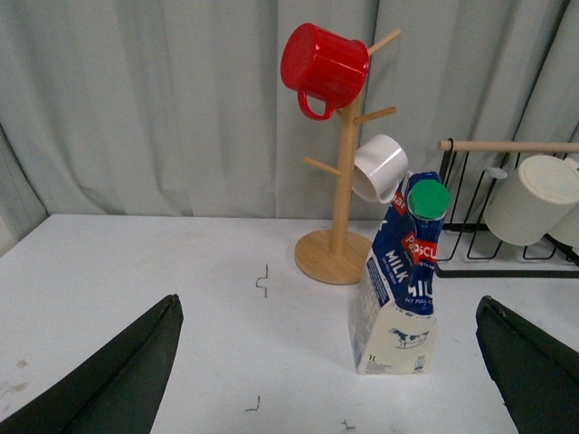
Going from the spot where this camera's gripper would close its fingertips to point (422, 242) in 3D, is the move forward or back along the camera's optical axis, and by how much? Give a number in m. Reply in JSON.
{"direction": "forward", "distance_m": 0.186}

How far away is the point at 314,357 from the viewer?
0.393 metres

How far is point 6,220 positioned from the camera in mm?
552

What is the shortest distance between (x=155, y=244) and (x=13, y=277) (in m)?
0.192

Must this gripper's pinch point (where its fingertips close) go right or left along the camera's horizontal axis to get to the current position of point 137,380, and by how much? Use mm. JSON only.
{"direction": "left", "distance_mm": 41}

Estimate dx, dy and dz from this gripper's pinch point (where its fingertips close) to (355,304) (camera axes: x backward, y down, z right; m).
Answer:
(-0.311, 0.072, 0.067)

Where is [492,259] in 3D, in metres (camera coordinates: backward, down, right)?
(-0.537, 0.054, 0.304)

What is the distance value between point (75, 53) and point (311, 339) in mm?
473

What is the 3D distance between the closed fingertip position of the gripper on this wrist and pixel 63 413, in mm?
63

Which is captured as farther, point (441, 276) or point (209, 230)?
point (209, 230)

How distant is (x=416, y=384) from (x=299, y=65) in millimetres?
344

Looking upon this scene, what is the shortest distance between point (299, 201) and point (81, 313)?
354 mm

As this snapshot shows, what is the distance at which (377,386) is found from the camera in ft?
1.193

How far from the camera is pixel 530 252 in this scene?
1.811 ft

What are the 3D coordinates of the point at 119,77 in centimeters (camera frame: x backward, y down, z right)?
(-47.9, -19.5, -22.7)

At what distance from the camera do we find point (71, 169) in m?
0.582

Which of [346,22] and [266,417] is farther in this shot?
[346,22]

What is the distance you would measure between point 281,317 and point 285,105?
28.4cm

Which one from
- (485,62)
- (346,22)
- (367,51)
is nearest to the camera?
(367,51)

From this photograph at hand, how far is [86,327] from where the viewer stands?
42.3cm

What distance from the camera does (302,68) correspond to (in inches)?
14.08

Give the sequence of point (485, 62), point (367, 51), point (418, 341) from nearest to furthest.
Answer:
point (418, 341), point (367, 51), point (485, 62)

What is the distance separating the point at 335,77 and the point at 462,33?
8.84 inches

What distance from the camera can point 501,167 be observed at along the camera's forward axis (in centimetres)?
54.6

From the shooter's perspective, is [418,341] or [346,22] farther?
[346,22]

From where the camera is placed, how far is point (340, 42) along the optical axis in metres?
0.361

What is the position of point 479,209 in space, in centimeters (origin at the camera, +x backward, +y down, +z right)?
(-59.9, -2.2, 31.8)
